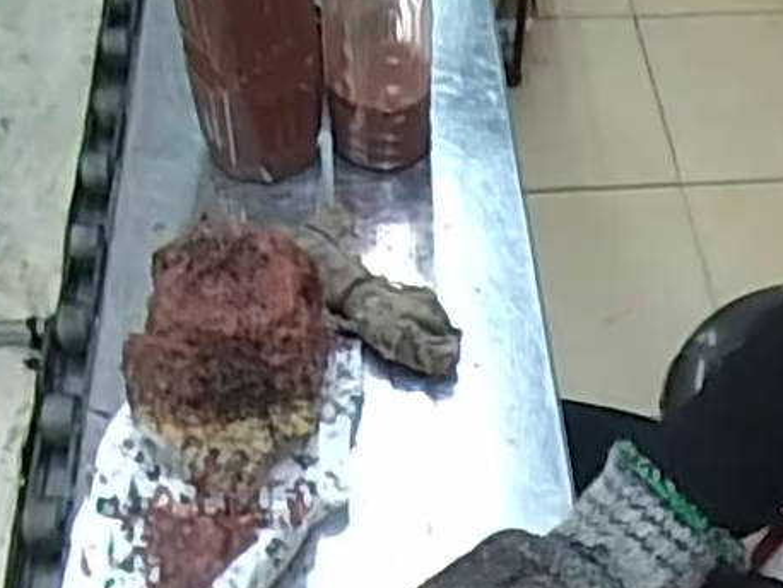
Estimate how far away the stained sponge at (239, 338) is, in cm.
49.8
